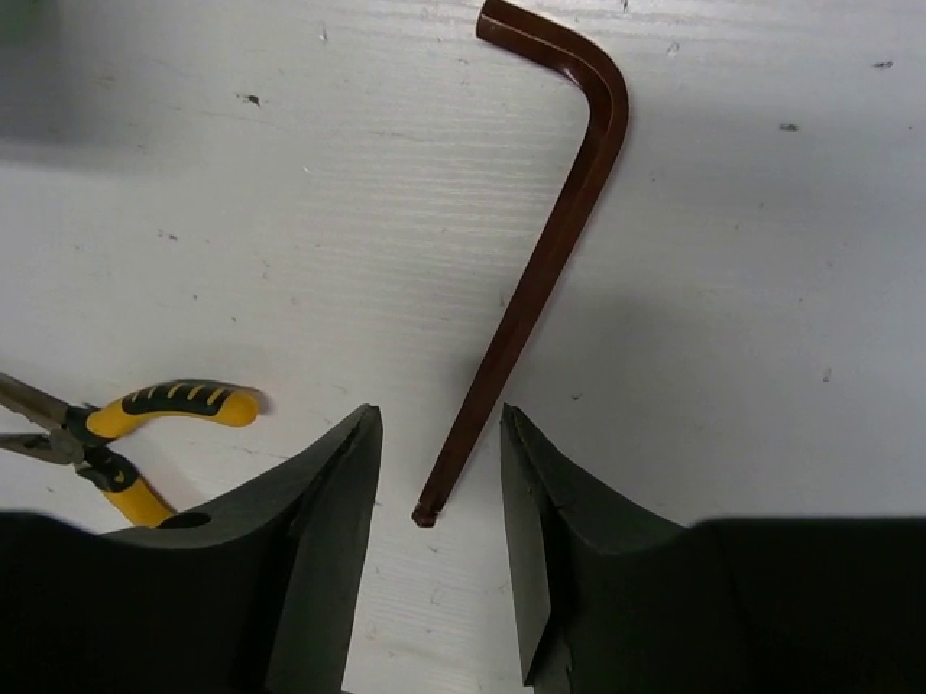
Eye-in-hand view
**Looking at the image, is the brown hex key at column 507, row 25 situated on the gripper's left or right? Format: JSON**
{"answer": "right"}

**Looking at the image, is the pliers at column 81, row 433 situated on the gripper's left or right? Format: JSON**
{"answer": "left"}

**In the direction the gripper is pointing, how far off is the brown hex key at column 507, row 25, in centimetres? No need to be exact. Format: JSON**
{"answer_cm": 8}

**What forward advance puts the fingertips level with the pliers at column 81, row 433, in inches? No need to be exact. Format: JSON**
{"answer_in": 2}

